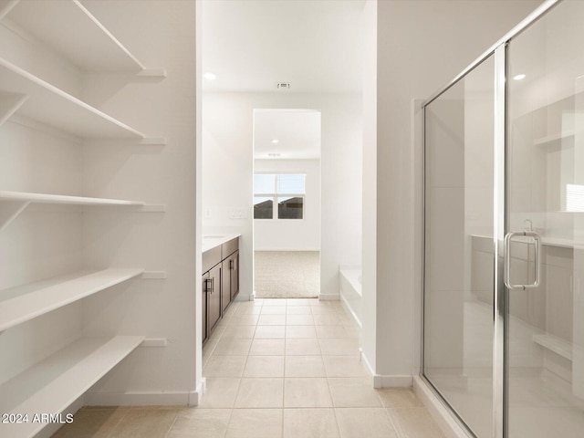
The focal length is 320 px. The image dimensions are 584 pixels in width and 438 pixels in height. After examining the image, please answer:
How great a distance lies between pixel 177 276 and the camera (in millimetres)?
1907

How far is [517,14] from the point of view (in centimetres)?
207

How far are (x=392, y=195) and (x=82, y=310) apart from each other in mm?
1997

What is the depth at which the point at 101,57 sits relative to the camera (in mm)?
1711

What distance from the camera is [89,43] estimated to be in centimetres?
157

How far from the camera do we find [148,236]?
1896 mm

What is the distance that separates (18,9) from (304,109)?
320 cm

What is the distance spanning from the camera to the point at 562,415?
123 cm

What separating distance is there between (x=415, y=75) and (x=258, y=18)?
136 cm

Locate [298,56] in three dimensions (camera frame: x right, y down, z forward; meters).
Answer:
(0.07, -1.61, 3.19)

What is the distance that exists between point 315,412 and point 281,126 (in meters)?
4.88

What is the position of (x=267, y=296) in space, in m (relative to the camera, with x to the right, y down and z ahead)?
(-0.33, 1.04, 4.37)

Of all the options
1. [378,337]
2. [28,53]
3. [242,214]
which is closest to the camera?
[28,53]

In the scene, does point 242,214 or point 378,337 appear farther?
point 242,214

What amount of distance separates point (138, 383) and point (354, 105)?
3.77 metres

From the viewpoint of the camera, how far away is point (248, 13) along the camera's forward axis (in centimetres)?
252

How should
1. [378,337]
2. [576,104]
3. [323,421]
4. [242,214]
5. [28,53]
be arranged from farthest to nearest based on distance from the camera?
1. [242,214]
2. [378,337]
3. [323,421]
4. [28,53]
5. [576,104]

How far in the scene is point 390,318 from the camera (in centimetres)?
208

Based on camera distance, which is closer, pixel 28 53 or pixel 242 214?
pixel 28 53

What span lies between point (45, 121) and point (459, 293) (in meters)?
2.23

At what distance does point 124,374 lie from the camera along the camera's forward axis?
1.89 m

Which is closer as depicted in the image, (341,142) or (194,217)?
(194,217)

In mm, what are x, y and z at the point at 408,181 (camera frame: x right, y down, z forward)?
(753, -245, 2088)
